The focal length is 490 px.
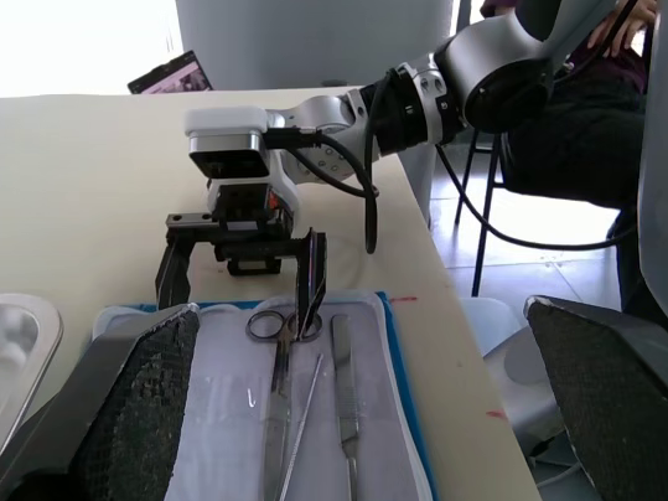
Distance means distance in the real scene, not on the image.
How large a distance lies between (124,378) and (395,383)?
0.201m

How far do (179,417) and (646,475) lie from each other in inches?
2.89

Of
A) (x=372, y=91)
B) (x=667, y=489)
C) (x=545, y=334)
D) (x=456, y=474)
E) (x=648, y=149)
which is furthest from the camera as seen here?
(x=372, y=91)

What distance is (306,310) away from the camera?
27.5 cm

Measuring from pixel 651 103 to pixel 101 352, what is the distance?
1.002ft

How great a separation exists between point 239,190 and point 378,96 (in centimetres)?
12.6

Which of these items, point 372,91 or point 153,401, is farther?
point 372,91

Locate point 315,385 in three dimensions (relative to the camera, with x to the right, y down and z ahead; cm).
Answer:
(-1.0, 7.0, 25.0)

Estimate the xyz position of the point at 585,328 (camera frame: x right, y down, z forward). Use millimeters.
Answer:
(42, 13, 82)

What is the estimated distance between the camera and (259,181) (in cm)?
30.0

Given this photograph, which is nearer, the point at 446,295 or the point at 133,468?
the point at 133,468

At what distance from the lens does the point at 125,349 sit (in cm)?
6.8

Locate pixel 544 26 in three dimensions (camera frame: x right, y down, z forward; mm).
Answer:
(133, -141, 313)

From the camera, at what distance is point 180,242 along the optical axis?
30.0 centimetres

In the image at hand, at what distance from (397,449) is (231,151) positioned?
173 millimetres

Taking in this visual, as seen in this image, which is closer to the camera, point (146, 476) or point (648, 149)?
point (146, 476)

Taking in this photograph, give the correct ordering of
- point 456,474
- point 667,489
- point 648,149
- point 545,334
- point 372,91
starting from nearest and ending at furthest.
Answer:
point 667,489, point 545,334, point 456,474, point 648,149, point 372,91

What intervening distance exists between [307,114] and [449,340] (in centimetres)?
18.7

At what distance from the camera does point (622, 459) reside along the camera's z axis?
0.073m

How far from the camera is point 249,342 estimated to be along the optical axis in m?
0.276

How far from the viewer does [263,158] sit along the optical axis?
27.7 cm

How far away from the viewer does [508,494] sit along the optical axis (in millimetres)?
205

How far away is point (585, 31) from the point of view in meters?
0.315
